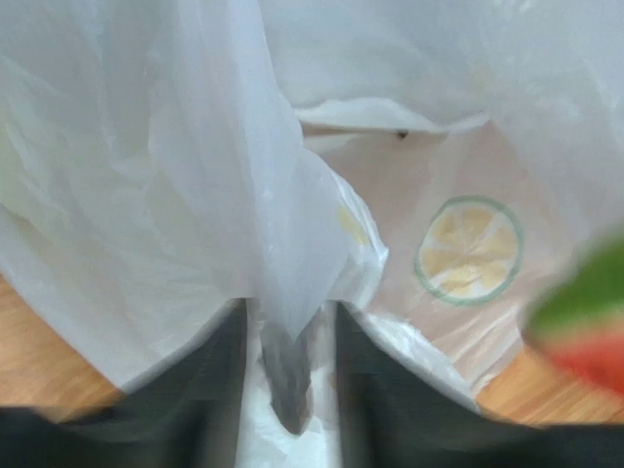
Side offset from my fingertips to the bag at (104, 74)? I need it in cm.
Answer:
left 8.2 cm
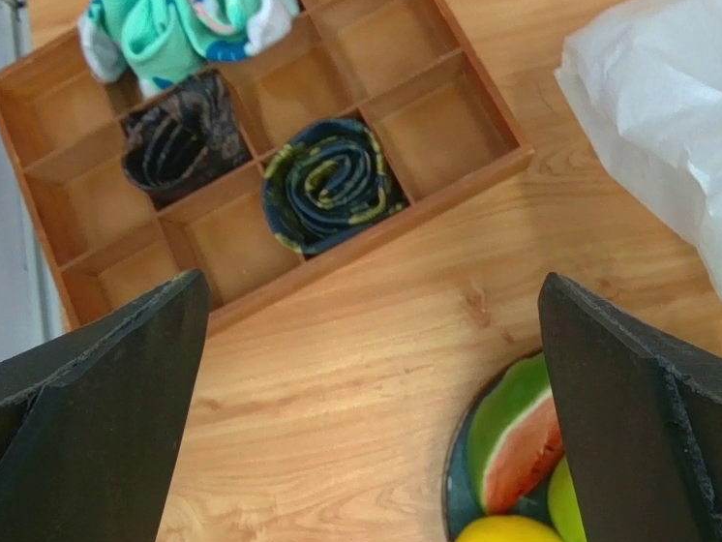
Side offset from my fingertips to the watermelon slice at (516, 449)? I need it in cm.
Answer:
right 8.5 cm
